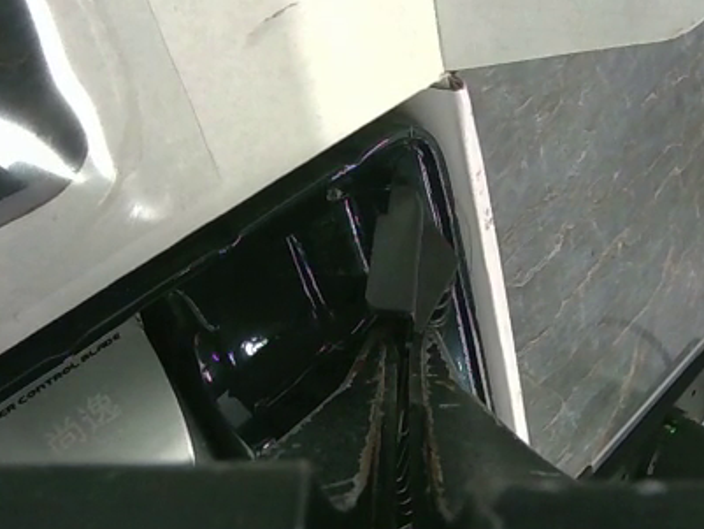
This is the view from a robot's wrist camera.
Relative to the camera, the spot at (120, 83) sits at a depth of 9.9 centimetres.
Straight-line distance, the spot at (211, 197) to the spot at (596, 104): 23.5 centimetres.
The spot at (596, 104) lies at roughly 30.0 centimetres from the camera.
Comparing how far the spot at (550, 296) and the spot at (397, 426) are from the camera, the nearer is the spot at (397, 426).
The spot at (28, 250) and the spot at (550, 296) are 26.8 centimetres apart.
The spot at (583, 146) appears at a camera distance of 30.4 centimetres.
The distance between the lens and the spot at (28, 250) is 9.9 centimetres.
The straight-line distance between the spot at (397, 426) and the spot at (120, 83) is 6.1 centimetres.
